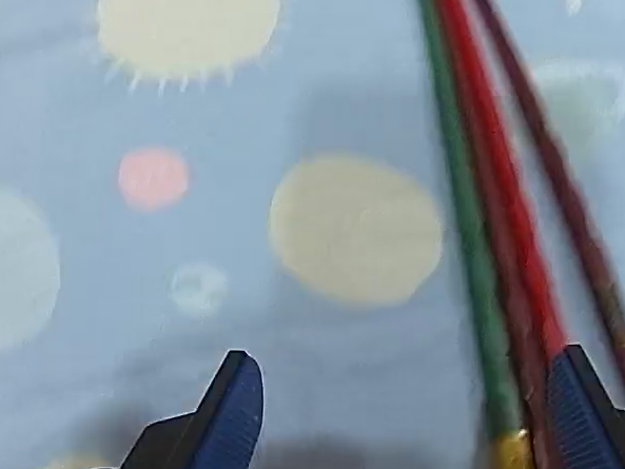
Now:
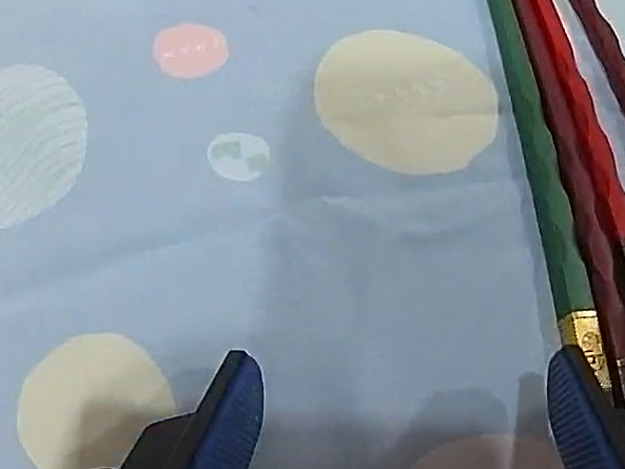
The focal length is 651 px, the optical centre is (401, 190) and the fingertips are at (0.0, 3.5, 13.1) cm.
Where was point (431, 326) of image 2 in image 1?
[376, 446]
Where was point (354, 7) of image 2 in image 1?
[308, 129]
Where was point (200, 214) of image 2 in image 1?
[164, 344]
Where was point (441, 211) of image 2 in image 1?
[387, 341]
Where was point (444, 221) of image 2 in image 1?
[389, 351]
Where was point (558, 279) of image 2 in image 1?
[493, 404]
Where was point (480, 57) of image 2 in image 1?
[428, 180]
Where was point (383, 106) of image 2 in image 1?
[334, 236]
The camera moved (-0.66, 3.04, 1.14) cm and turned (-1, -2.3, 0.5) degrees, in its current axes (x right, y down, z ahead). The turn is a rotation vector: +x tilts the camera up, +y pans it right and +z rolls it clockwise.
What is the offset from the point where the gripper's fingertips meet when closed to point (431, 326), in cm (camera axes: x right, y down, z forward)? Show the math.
Same point in image 1: (376, 446)
Lens distortion: too large to triangulate
Estimated depth ≈ 13.8 cm
Right of the camera = (x - centre x) · depth / focal length = (431 - 401) · 13.8 / 651 = 0.6 cm
Down from the camera = (y - centre y) · depth / focal length = (326 - 190) · 13.8 / 651 = 2.9 cm
Offset = (right, down, depth) - fingertips = (0.6, 2.9, 13.8) - (0.0, 3.5, 13.1) = (0.6, -0.6, 0.7) cm
Between the fingers? maybe
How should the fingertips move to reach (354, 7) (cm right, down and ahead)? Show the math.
Same point in image 1: (308, 129)
Lens distortion: small
Without the rotation = (308, 129) rotated by (1, 2.3, -0.5) degrees = (334, 119)
Parallax in y = 119 - 7 = 112 px
Pixels from centre = 119 - 190 = -71 px
Depth = (focal length · move down - pixels from centre · move ahead) / parallax = (651 · 3.04 - (-71) · 1.14) / 112 = (1979.04 - (-80.94)) / 112 = 2059.98 / 112 = 18.4 cm
Right of the camera = (x - centre x) · depth / focal length = (354 - 401) · 18.4 / 651 = -1.3 cm
Down from the camera = (y - centre y) · depth / focal length = (7 - 190) · 18.4 / 651 = -5.2 cm
Offset = (right, down, depth) - fingertips = (-1.3, -5.2, 18.4) - (0.0, 3.5, 13.1) = (-1.3, -8.7, 5.3) cm
Between the fingers? no
